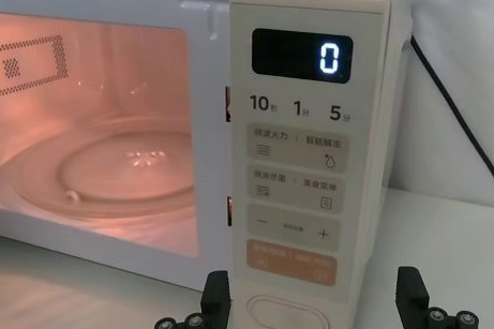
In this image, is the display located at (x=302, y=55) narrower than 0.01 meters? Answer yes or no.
no
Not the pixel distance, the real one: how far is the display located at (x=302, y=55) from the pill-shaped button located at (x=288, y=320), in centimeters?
17.9 centimeters
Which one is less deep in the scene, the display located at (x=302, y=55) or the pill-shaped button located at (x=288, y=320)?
the display
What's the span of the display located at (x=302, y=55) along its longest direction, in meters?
0.053 meters
